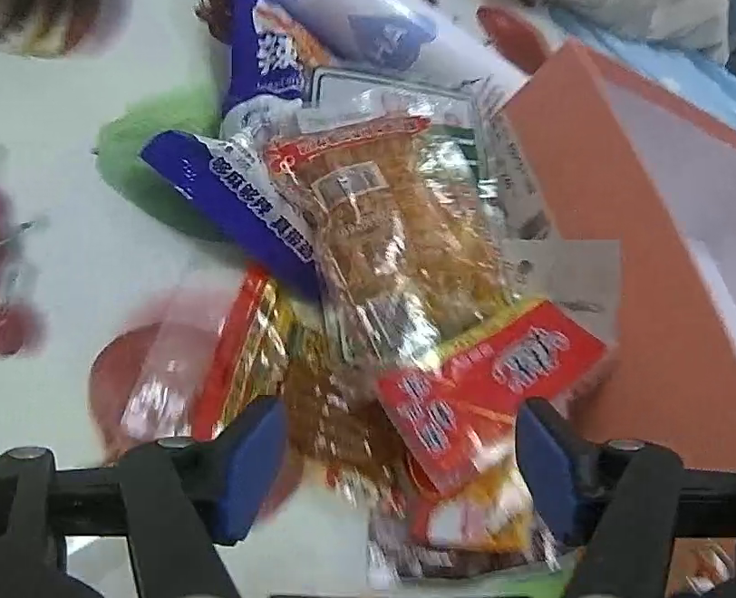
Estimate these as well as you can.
(1) Checking: how far is the spot at pixel column 382, row 132 from my camera right now (cm)? Roughly is fine. Answer in a sentence.
Solution: In camera coordinates, the spot at pixel column 382, row 132 has a depth of 31 cm.
(2) I need the actual distance from the open box at column 721, row 229 to the spot at pixel column 204, row 151, not the on-screen one. Give it in cm. Roughly is fine. Answer in a sentence.
Solution: The distance separating the open box at column 721, row 229 and the spot at pixel column 204, row 151 is roughly 49 cm.
(3) How far is the red packet at column 495, row 392 from the spot at pixel column 382, row 132 (cm)? Roughly is fine. Answer in a sentence.
Solution: A straight line from the red packet at column 495, row 392 to the spot at pixel column 382, row 132 would be 13 cm long.
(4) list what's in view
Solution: snack packets, orange-pink box, patterned tablecloth, gripper jaws
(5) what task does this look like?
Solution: probably picking up snack packets
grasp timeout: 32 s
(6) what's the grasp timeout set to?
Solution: 32 s
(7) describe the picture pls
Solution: A gripper with dark jaws and blue pads is over a pile of shiny snack packets on a fruit-patterned surface, with an orange-pink box on the right.
(8) How far from the camera would you say the red packet at column 495, row 392 is (cm)? Roughly is fine. Answer in a sentence.
Solution: The red packet at column 495, row 392 appears at a camera distance of 29 cm.
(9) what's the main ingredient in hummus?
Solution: chickpeas
